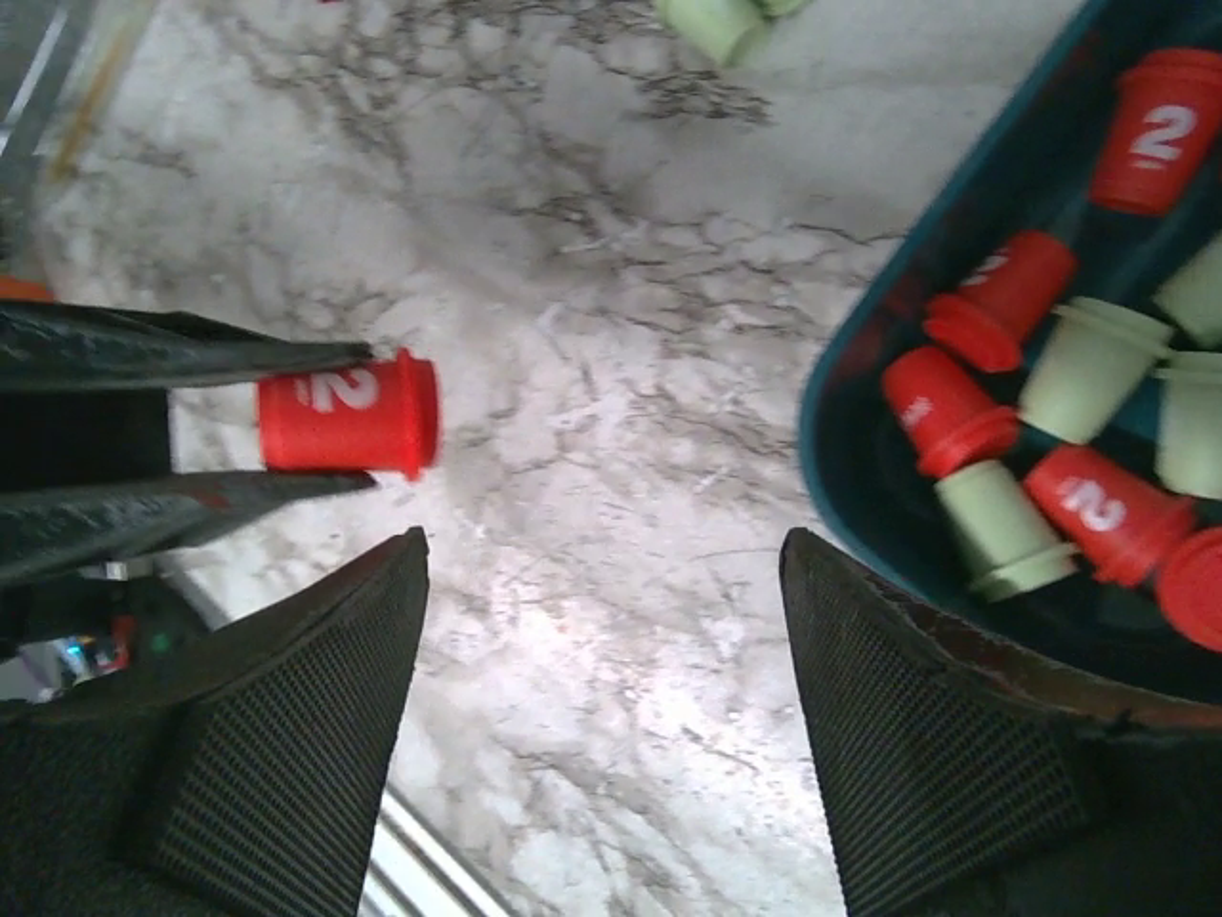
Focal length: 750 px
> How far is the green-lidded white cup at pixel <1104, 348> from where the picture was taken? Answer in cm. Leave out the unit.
23.5
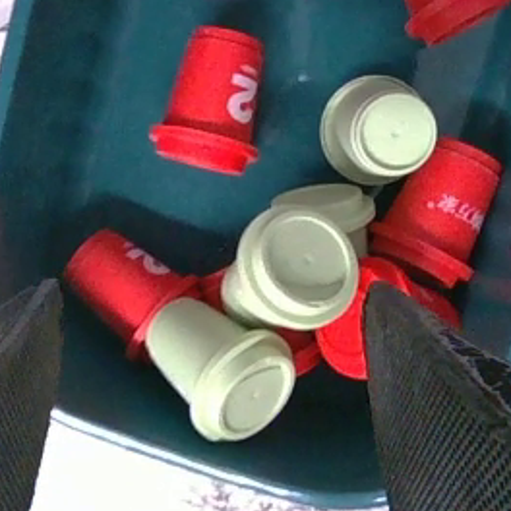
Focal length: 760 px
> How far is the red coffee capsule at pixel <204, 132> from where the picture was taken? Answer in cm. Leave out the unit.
23.9
